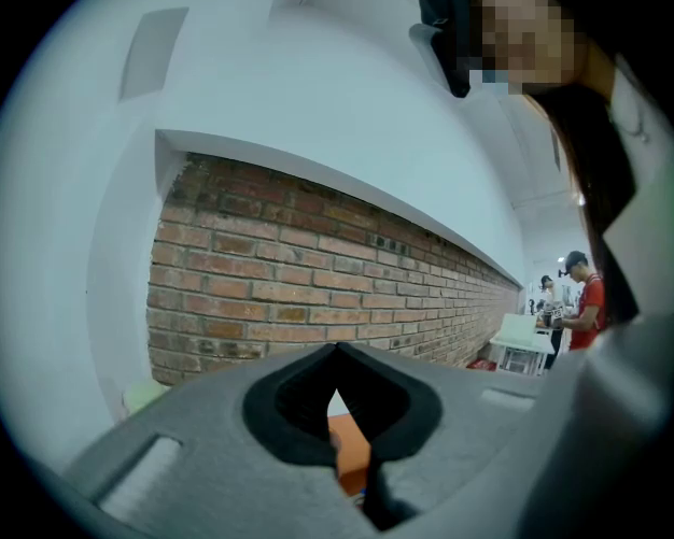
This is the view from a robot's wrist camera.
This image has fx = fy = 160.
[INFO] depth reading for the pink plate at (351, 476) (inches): not in the image
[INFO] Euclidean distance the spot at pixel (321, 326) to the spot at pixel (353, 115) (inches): 28
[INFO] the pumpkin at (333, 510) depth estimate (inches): not found
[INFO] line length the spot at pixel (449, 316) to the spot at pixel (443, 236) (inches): 20
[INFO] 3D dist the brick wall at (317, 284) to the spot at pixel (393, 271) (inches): 13
